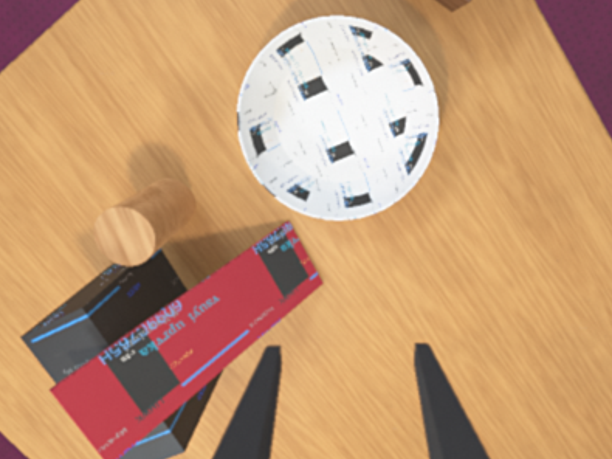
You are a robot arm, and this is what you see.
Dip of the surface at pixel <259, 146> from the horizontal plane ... 67°
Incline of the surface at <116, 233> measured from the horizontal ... 0°
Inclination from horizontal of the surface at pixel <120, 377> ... 46°
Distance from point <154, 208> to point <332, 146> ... 6 in
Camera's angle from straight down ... 21°
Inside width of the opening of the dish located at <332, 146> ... 5 in
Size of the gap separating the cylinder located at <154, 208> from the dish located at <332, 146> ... 3 in
